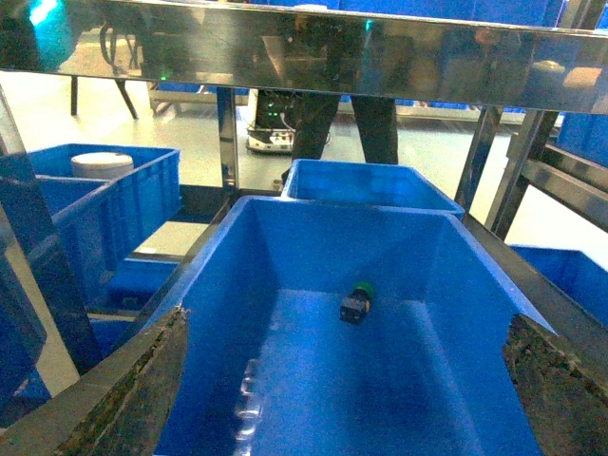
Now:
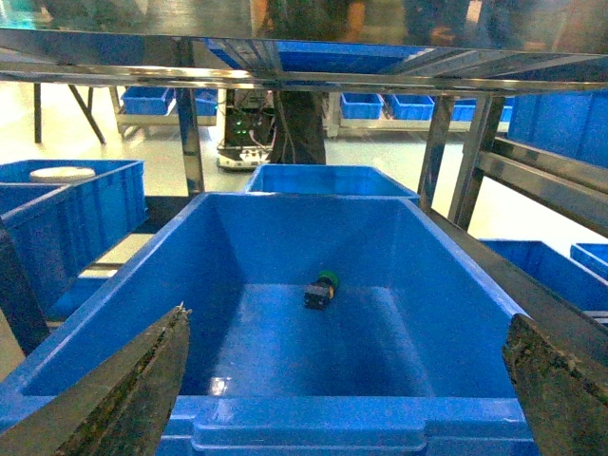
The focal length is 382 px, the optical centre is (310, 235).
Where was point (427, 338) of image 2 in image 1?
[469, 369]
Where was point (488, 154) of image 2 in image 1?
[536, 163]
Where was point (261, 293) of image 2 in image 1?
[297, 300]
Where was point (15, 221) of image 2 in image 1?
[64, 222]
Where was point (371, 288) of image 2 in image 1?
[408, 302]
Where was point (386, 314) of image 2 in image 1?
[422, 333]
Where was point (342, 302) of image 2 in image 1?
[378, 316]
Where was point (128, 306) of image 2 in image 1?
hidden
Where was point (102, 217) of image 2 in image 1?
[140, 209]
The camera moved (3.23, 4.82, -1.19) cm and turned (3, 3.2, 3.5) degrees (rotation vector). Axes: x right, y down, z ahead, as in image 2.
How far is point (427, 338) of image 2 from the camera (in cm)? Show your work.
In image 1: (469, 369)
Lens distortion: small
Corrected for the turn = (469, 369) rotated by (-3, -3.2, -3.5) degrees = (456, 379)
Disparity in y = 379 - 338 = 41 px
Pixels from centre = 379 - 235 = 144 px
Depth = (focal length * move down - pixels from centre * move ahead) / disparity = (382 * 4.82 - 144 * (-1.19)) / 41 = (1841.24 - (-171.36)) / 41 = 2012.6 / 41 = 49.1 cm
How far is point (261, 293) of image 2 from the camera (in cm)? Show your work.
In image 1: (297, 300)
Lens distortion: small
Corrected for the turn = (297, 300) rotated by (-3, -3.2, -3.5) degrees = (280, 322)
Disparity in y = 322 - 293 = 29 px
Pixels from centre = 322 - 235 = 87 px
Depth = (focal length * move down - pixels from centre * move ahead) / disparity = (382 * 4.82 - 87 * (-1.19)) / 29 = (1841.24 - (-103.53)) / 29 = 1944.77 / 29 = 67.1 cm
